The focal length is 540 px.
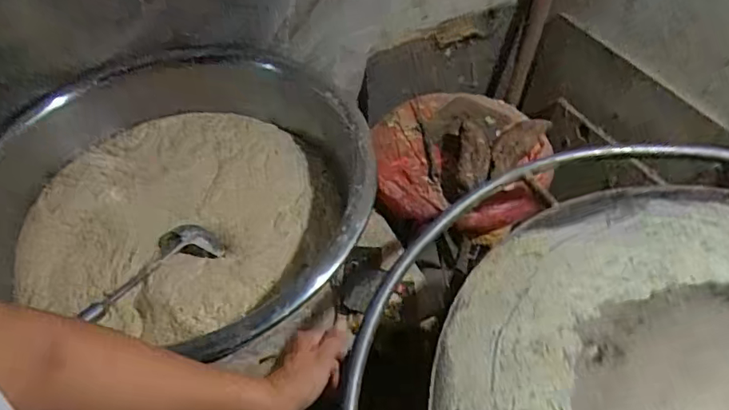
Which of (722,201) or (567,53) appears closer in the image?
(722,201)

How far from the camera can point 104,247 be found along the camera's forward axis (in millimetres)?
817

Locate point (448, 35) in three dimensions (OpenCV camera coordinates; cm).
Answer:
(18.5, -37.8, 121.0)

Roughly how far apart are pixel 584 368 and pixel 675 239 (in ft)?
0.714

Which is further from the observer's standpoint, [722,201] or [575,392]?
[722,201]

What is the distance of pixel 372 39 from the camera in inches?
44.16

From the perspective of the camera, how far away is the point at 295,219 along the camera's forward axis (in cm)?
85.1

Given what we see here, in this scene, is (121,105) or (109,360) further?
(121,105)

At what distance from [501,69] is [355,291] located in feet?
2.713

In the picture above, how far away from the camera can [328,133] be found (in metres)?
0.936

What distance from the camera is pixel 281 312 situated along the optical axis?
62.1 centimetres

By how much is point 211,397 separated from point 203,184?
51.4 cm

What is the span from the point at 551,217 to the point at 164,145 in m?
0.664

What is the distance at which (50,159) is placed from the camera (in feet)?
2.907

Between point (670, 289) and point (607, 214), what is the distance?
11.4cm

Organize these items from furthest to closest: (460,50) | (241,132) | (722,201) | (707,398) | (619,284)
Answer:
(460,50) > (241,132) > (722,201) > (619,284) > (707,398)

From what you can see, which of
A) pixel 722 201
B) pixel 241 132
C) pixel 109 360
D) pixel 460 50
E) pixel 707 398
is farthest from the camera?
pixel 460 50

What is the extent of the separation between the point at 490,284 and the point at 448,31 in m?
0.746

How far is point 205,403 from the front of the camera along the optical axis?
1.529 ft

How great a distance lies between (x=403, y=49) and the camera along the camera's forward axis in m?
1.180

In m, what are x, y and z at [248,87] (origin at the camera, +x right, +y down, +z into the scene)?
(-0.224, -0.228, 1.036)

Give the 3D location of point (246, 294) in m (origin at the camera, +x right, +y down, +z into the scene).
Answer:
(-0.166, 0.125, 0.747)

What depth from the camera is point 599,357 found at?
22.17 inches
